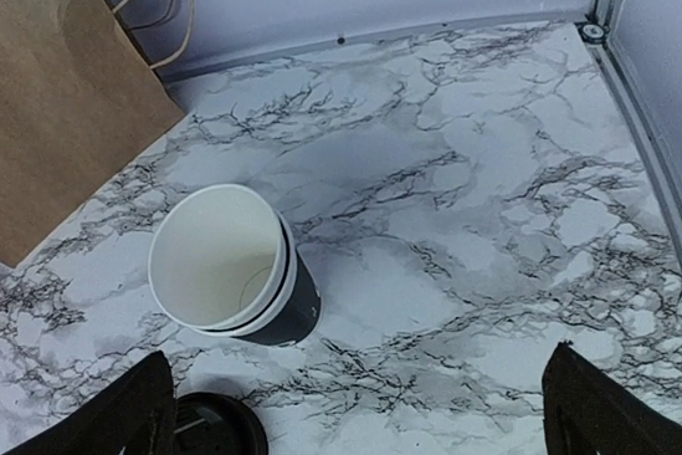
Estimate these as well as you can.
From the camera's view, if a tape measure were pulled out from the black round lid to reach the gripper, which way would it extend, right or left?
right
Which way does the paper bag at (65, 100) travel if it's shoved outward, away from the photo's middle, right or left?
left
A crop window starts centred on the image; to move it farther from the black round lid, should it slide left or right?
right
